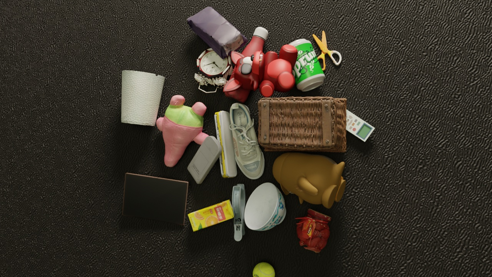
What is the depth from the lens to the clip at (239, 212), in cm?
108.5
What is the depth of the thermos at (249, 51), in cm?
109.8
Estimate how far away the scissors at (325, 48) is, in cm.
108.3
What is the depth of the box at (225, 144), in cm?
109.7
